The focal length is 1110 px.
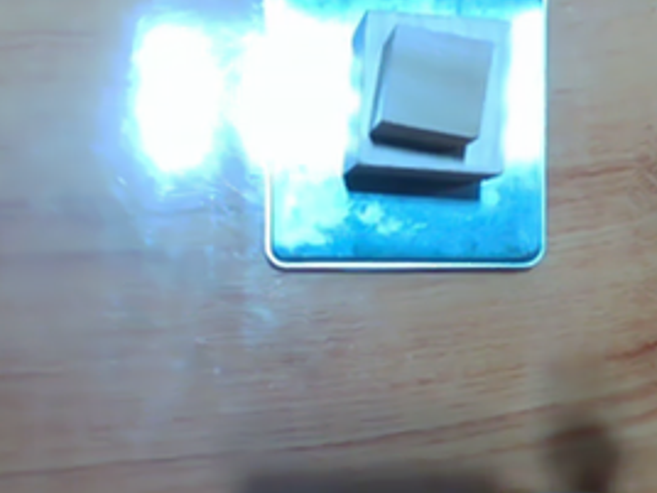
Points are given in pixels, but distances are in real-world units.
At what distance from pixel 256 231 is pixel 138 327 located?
57mm

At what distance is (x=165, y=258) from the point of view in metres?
0.419

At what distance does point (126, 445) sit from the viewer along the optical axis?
0.416 metres

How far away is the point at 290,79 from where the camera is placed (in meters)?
0.413

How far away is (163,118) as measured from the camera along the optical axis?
0.420 m

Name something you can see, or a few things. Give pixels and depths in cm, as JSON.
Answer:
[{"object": "cube", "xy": [432, 96], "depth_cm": 33.3}]

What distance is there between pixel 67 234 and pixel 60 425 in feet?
0.237

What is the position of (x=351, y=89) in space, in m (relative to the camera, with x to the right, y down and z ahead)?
(0.008, -0.054, 0.381)

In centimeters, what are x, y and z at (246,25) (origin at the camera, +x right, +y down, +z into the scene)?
(-3.1, -8.4, 42.3)

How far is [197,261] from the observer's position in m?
0.420

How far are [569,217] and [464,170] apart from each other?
0.282 feet

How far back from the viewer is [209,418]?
16.47 inches

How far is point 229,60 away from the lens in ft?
1.385

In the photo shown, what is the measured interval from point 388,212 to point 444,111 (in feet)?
0.281

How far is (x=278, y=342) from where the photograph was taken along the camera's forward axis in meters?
0.421
